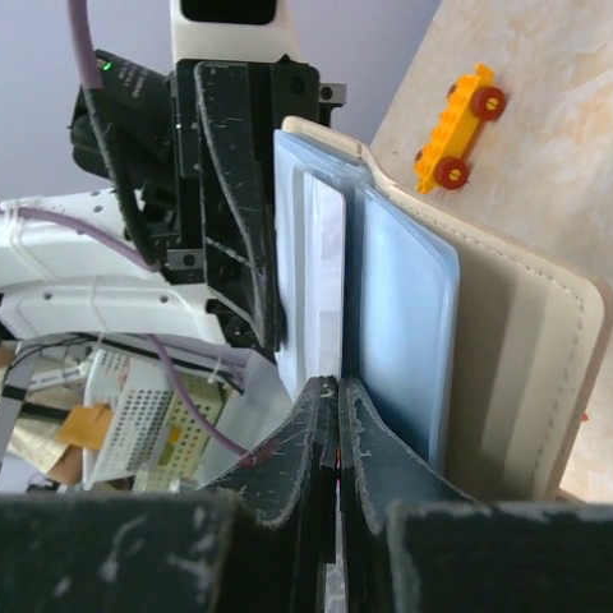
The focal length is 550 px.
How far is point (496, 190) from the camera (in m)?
0.438
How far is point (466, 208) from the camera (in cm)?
46.7
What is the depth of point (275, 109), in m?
0.234
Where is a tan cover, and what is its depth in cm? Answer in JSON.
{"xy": [533, 305], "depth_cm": 9.2}
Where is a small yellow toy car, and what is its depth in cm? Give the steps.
Location: (476, 98)
Edge pixels: (432, 188), (491, 71)
Apparent span = √((491 - 432)² + (188 - 71)²) = 131 px
Physical span ≈ 11.0 cm
Distance = focal length · physical span / apparent span = 550 · 11.0 / 131 = 46.2 cm
